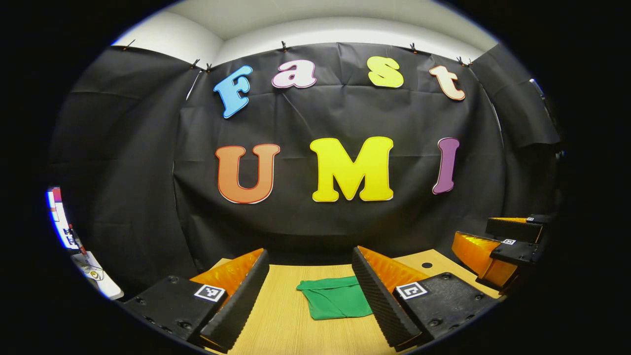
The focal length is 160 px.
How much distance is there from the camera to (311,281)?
47.7 centimetres

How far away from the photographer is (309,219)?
0.631 m

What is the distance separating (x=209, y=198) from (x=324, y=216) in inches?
20.73

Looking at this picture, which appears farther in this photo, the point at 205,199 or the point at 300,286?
the point at 205,199

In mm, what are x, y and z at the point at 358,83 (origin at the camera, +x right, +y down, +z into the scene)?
(205, -511, 587)

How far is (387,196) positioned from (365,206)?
0.110 metres

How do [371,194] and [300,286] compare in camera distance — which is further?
[371,194]

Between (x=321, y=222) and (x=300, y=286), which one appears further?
(x=321, y=222)

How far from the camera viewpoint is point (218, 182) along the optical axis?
1.976ft

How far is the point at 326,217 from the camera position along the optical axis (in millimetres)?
634

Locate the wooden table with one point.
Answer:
(281, 315)

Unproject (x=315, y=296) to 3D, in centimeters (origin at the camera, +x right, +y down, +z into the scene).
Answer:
(0.2, 44.1, 38.9)

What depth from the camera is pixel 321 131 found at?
603 mm

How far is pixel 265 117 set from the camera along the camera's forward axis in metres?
0.605

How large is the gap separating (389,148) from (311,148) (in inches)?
13.20

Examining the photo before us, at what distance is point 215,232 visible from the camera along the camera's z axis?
61.6 cm

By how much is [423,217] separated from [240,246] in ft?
3.001

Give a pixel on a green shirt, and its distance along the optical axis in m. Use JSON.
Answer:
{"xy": [334, 297], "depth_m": 0.382}

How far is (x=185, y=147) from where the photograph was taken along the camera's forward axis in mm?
583

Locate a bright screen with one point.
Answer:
[59,217]
